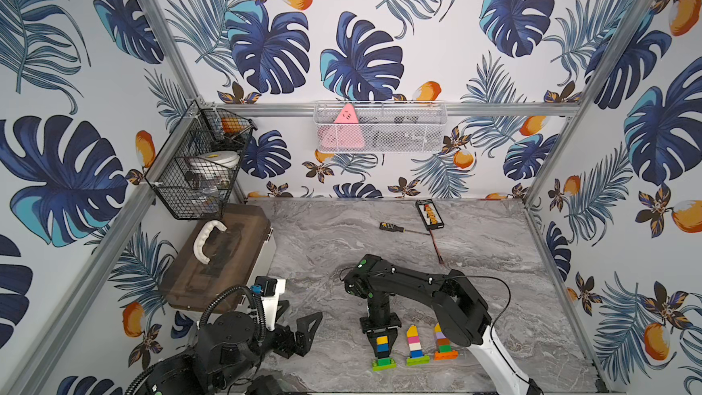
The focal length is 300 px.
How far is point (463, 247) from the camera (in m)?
1.086
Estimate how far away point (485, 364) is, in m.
0.627
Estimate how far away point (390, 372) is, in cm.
82.1
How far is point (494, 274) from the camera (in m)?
1.014
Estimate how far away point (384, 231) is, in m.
1.122
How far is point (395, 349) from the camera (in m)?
0.865
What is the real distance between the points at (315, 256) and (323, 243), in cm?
6.7
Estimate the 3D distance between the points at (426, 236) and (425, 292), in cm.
54.6
